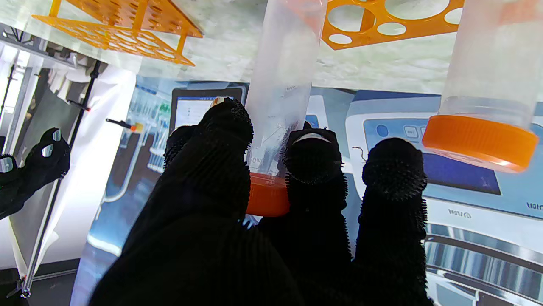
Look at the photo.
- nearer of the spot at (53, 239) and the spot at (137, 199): the spot at (137, 199)
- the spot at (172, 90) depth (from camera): 1033 millimetres
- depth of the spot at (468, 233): 421 millimetres
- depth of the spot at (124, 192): 1026 millimetres
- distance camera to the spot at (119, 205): 1024 millimetres
